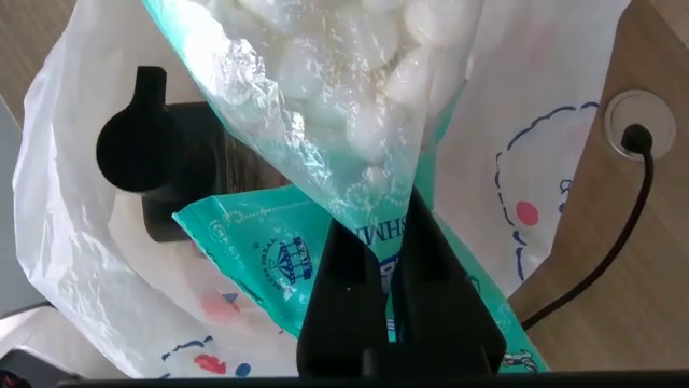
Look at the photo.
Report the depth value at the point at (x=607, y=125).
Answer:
30.3 cm
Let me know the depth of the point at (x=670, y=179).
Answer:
30.1 cm
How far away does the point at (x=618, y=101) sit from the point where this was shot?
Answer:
30.4 cm
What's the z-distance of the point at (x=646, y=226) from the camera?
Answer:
29.2 cm
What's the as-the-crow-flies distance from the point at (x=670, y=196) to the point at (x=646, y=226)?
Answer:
3.7 cm
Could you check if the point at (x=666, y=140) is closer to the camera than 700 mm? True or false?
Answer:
True
